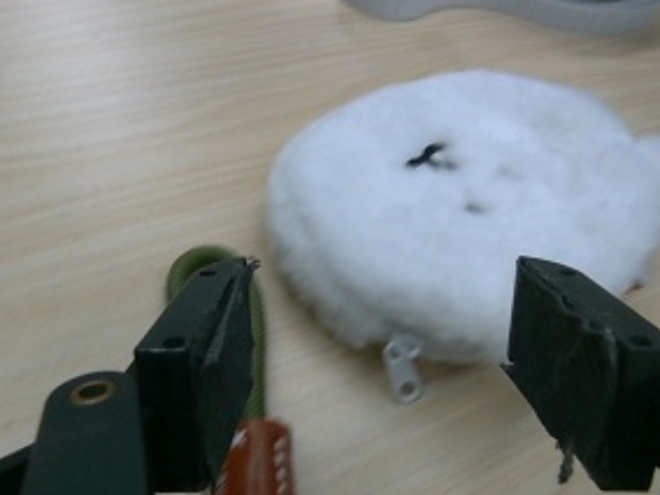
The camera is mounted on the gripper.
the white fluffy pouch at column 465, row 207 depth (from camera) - 172 millimeters
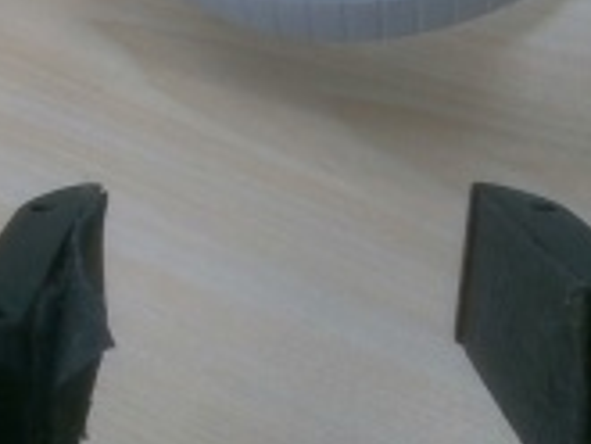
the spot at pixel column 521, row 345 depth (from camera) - 93 millimeters
